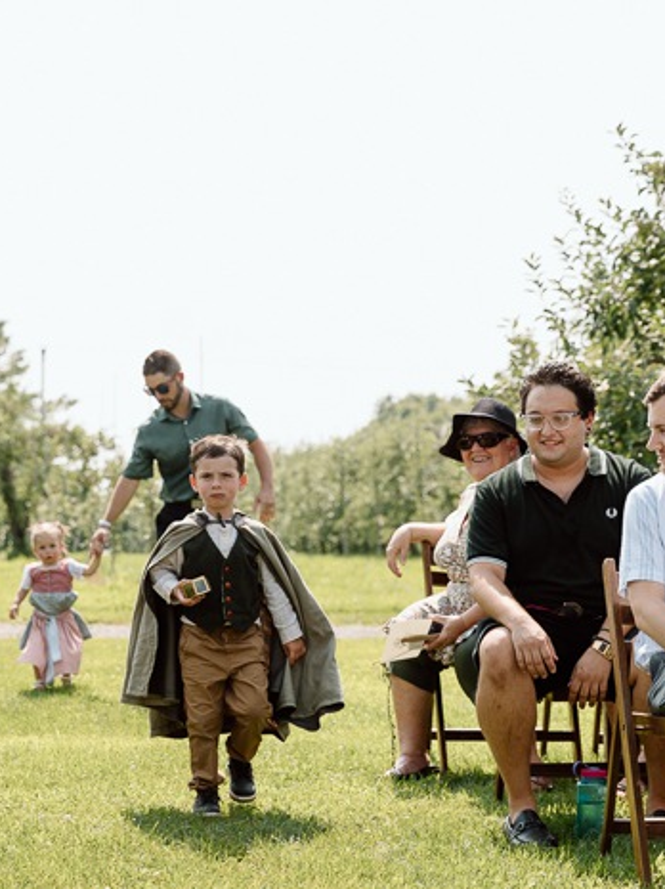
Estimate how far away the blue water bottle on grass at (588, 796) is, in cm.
623.0
